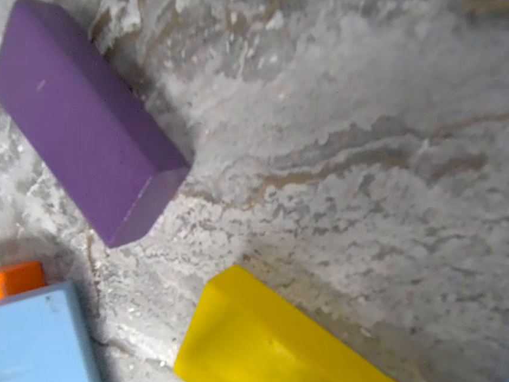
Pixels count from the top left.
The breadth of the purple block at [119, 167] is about 0.030m.
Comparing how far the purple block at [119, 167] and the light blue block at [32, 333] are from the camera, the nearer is the purple block.
